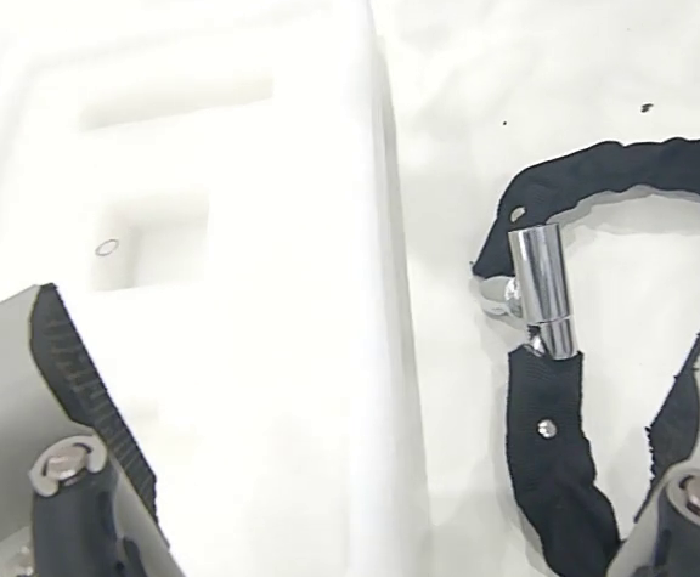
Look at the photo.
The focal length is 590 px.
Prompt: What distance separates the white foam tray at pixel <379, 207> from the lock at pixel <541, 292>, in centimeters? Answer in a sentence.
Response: The distance from the white foam tray at pixel <379, 207> to the lock at pixel <541, 292> is 7.3 centimetres.

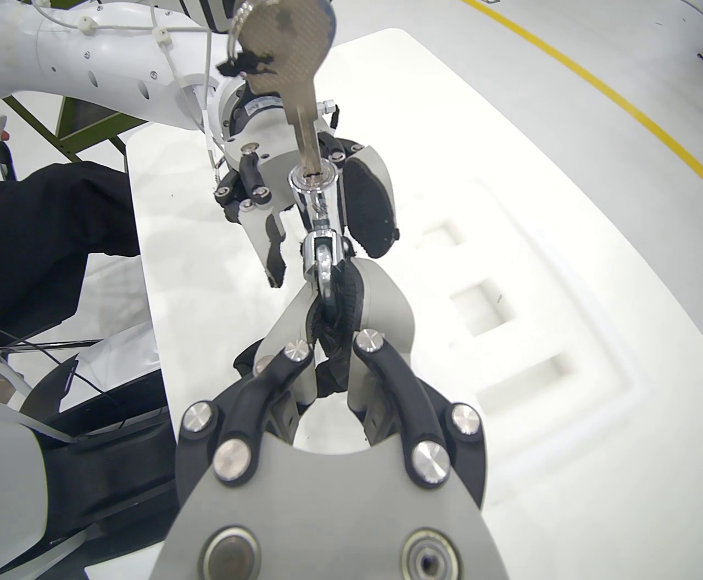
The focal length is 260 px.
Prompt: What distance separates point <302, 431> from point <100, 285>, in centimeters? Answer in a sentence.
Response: The distance from point <302, 431> to point <100, 285> is 122.6 centimetres.

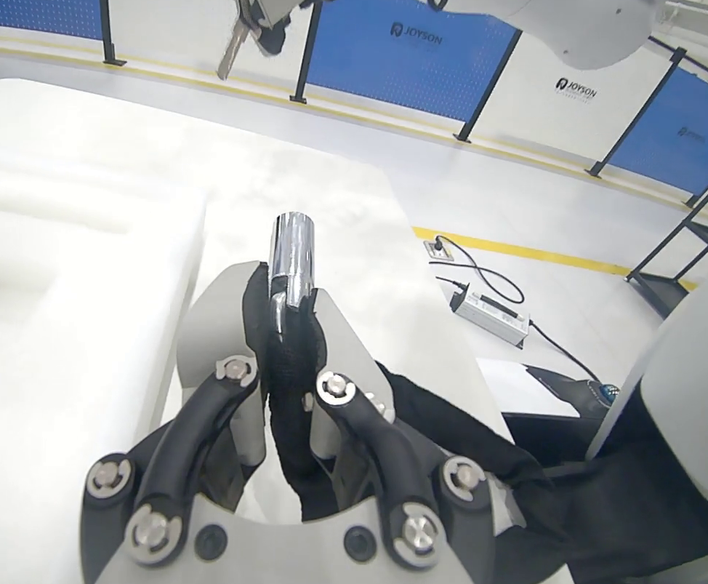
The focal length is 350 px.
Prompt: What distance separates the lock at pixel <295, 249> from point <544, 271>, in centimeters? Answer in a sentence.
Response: The distance from the lock at pixel <295, 249> to point <544, 271> is 197.7 centimetres.

